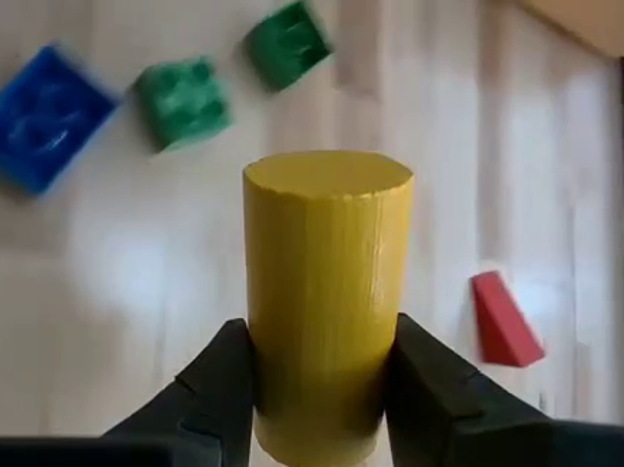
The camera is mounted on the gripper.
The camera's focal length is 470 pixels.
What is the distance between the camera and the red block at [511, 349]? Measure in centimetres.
Around 30.3 centimetres
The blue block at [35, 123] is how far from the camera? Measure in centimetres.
Around 16.7 centimetres
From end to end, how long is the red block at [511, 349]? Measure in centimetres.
Around 6.0 centimetres
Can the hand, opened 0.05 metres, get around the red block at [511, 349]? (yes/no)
Yes
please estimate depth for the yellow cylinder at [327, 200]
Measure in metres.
Around 0.070 metres
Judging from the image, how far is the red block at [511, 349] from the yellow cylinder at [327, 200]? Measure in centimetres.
Around 28.8 centimetres
